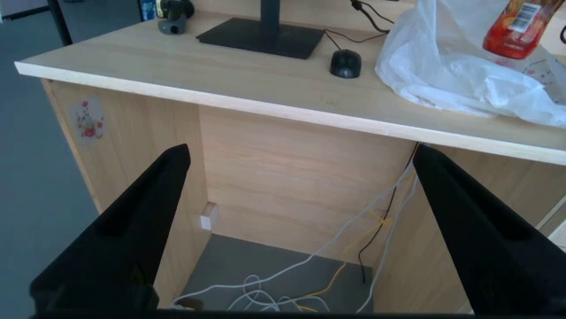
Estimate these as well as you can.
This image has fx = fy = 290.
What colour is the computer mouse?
Black
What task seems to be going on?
No clear task is under way; the open gripper is just facing a desk.
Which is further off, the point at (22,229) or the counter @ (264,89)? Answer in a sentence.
Of the point at (22,229) and the counter @ (264,89), the more remote from the camera is the point at (22,229).
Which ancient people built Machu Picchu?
Machu Picchu was built by the Inca.
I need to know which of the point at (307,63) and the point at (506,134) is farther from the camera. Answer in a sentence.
Of the point at (307,63) and the point at (506,134), the one sitting further away is the point at (307,63).
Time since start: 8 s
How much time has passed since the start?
8 seconds
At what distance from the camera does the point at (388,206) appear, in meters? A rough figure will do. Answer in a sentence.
The range from the camera to the point at (388,206) is 1.00 meters.
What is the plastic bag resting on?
The plastic bag is resting on the wooden desk.
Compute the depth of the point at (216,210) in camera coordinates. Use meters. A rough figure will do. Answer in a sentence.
Judging by eye, the point at (216,210) is 1.22 meters from the camera.
